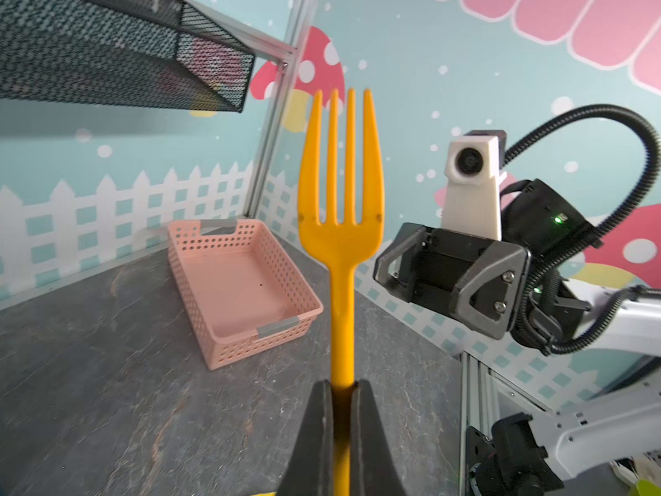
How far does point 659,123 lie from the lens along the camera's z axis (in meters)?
0.45

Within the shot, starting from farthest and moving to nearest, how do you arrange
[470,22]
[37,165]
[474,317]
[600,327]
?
[470,22] > [37,165] > [600,327] > [474,317]

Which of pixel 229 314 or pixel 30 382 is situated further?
pixel 229 314

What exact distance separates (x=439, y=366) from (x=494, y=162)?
0.58 metres

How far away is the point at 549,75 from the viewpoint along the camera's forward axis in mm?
490

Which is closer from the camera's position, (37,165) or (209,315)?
(37,165)

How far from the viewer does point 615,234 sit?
522 millimetres

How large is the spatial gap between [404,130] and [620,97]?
1.243 feet

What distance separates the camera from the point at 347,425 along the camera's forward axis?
8.4cm

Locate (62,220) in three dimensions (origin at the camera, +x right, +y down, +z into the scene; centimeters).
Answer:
(-43.2, -4.2, 46.7)

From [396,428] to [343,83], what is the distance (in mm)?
694

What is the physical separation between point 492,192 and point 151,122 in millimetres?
559

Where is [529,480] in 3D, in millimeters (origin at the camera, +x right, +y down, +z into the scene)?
(286, 310, 395)

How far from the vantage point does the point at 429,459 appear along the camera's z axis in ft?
1.57

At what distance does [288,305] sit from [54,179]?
0.43m

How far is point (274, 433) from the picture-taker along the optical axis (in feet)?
1.39

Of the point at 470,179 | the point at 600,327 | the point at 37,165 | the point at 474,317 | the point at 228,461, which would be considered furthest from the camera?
the point at 37,165

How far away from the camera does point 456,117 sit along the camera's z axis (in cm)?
57.7

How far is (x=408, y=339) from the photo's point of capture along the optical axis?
2.265 feet

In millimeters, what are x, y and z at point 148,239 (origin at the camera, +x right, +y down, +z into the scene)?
(-398, -19, 628)

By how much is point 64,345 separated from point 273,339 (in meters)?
0.29

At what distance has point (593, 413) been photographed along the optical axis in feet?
1.19
